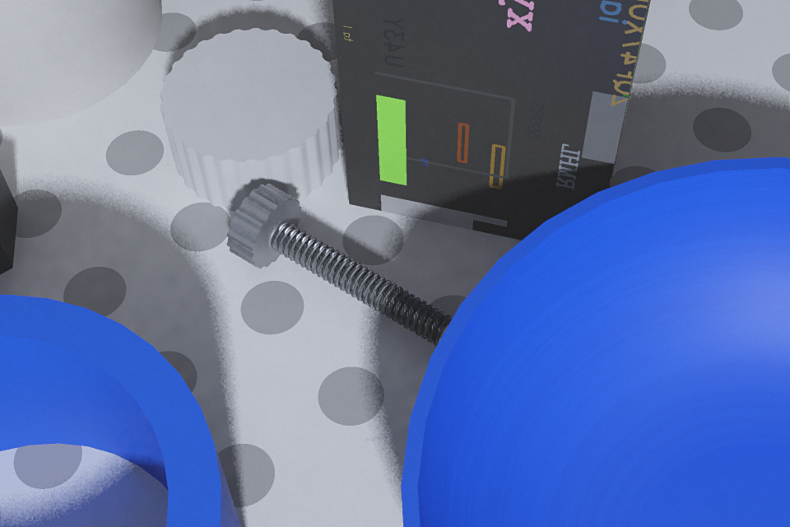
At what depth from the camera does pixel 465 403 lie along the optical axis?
0.248m

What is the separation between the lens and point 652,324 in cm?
27.5

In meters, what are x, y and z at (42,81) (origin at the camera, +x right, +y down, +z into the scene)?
(-0.091, -0.047, 0.319)

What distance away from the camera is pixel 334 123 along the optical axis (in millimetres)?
309

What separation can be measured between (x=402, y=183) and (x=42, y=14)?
98mm

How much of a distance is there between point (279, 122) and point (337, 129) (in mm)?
20

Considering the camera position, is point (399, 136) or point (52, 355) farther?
point (399, 136)

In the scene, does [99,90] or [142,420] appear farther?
[99,90]

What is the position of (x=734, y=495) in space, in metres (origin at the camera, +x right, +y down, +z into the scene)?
(0.073, 0.050, 0.264)

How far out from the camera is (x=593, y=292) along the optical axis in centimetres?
26.8

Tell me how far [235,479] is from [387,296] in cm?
5.4

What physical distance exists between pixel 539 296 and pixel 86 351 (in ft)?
0.305

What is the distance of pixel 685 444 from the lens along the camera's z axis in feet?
0.889

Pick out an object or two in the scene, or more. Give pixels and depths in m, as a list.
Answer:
- bolt [280,235]: 0.294 m

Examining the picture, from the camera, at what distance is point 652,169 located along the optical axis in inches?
12.55

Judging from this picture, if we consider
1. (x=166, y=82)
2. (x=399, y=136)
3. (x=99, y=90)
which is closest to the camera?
(x=399, y=136)

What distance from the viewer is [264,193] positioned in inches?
11.57

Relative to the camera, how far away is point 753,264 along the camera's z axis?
0.900 feet
